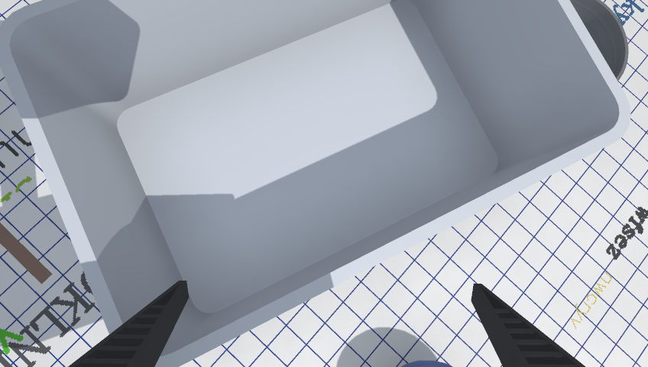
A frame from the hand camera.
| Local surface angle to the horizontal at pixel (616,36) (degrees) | 90 |
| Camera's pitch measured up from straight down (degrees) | 11 |
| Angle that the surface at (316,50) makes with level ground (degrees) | 0 |
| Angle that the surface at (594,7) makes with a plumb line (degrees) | 0 |
